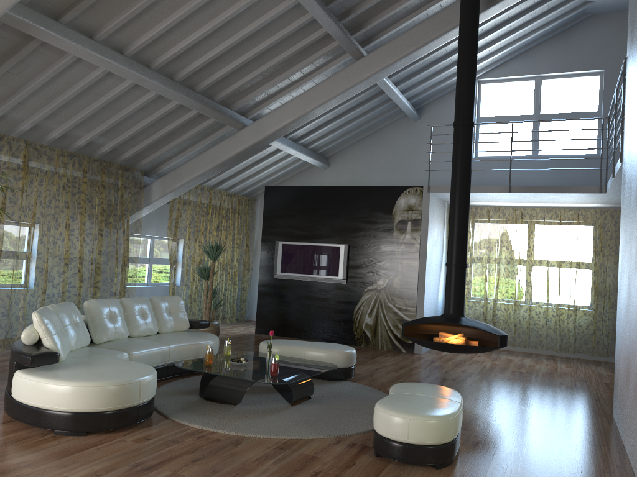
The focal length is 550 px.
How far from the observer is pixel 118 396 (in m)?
3.90

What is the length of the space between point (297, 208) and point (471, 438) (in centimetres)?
577

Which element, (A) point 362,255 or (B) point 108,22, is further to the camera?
(A) point 362,255

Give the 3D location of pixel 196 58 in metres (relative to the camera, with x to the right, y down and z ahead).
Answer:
(-1.47, -2.17, 6.61)

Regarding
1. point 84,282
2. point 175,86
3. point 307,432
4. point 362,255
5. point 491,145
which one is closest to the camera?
point 307,432

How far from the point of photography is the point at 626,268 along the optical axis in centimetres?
474

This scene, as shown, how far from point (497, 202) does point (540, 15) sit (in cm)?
304

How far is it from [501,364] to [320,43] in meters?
5.18

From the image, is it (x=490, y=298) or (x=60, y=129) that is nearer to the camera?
(x=60, y=129)

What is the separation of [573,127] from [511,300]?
584cm

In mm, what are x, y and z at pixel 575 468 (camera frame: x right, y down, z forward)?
(1763, 1580, 3781)

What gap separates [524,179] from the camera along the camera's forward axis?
960cm

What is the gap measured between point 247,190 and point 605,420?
7.86 metres

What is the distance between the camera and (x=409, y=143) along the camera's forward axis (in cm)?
1049

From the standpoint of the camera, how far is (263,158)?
10154mm

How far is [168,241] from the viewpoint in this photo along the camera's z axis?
17.2 m

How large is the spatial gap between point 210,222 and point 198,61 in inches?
423

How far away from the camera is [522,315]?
46.0ft

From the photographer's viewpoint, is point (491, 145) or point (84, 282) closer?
point (491, 145)

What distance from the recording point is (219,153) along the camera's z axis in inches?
326

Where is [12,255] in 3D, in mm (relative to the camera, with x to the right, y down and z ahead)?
(-5835, 326, 10507)

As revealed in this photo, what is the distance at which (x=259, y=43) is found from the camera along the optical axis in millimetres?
6787

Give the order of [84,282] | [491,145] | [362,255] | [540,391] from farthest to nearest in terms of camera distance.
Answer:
[84,282] → [491,145] → [362,255] → [540,391]
